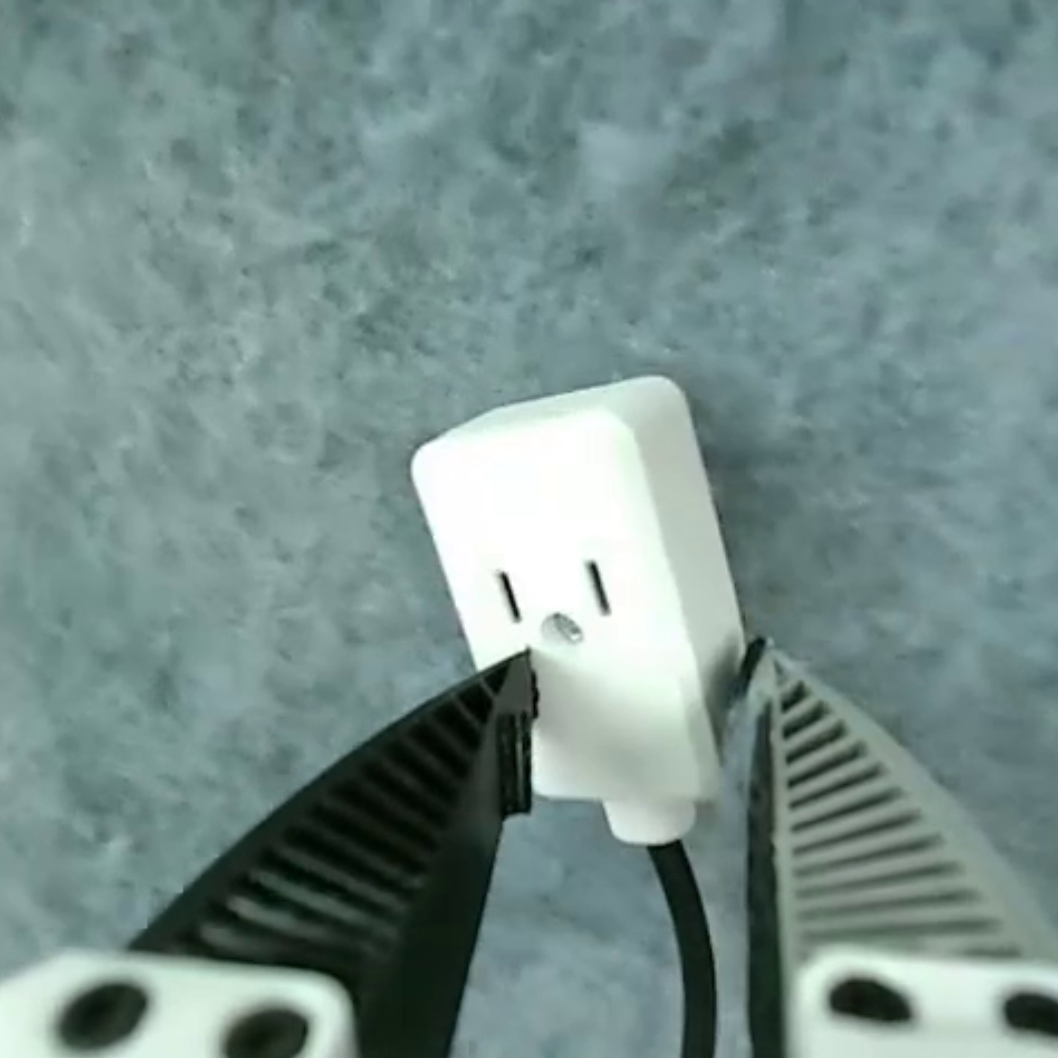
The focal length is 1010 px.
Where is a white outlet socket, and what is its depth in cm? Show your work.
Pixel: (572, 550)
Opposite edges: (471, 655), (732, 585)
Apparent size = sqrt((732 - 471)^2 + (655 - 585)^2) = 270 px
Actual size ≈ 3.4 cm
Depth = focal length * actual size / apparent size = 1010 * 3.4 / 270 = 12.7 cm
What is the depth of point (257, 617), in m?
0.141
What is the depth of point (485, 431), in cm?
11.6
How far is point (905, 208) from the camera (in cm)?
11.4
